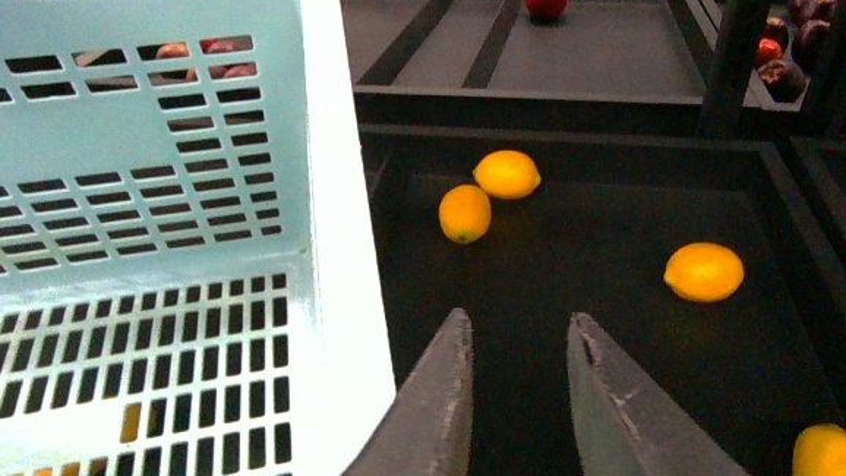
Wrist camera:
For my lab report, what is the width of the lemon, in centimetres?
8.8cm
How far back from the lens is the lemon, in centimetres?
64.9cm
